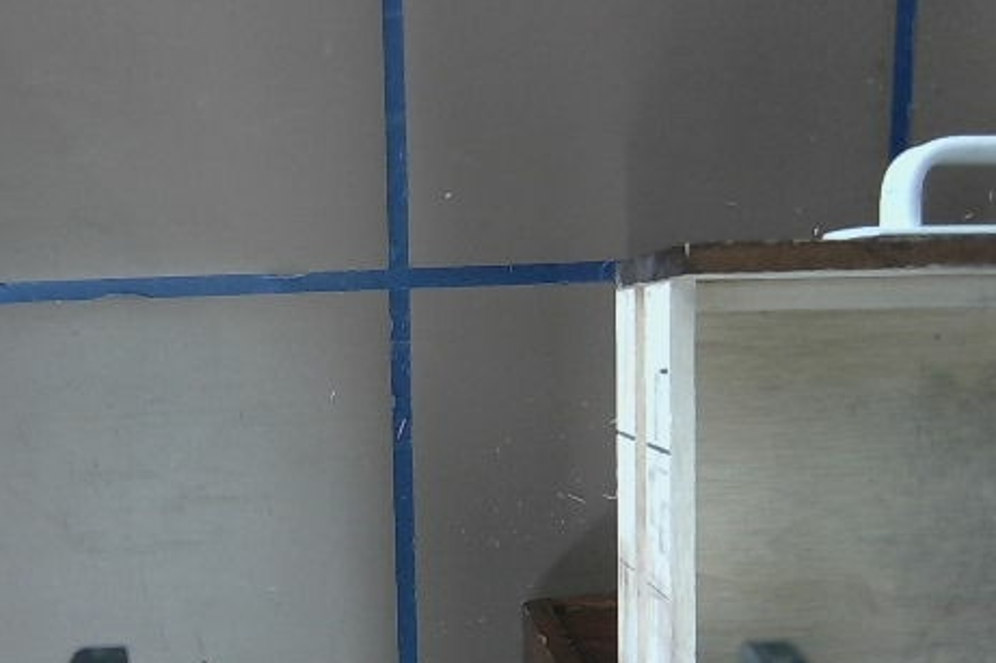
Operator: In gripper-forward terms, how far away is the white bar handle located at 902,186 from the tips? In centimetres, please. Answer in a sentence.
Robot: The forward distance from the fingertips along the gripper's pointing direction to the white bar handle located at 902,186 is 20.2 cm.
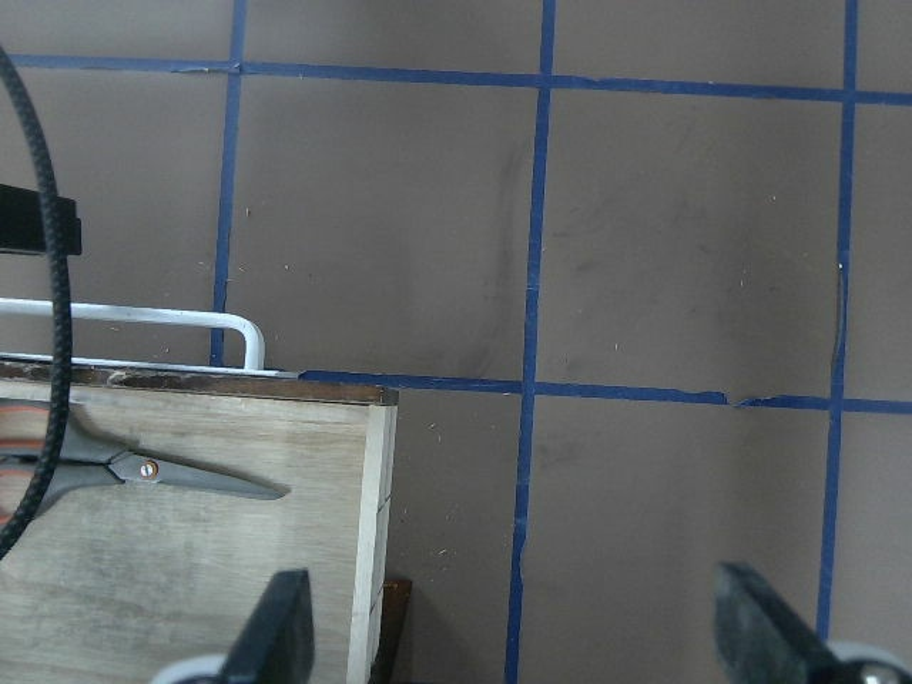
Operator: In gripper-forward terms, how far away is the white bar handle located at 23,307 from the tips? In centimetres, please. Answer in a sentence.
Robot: The forward distance from the fingertips along the gripper's pointing direction to the white bar handle located at 23,307 is 22.7 cm.
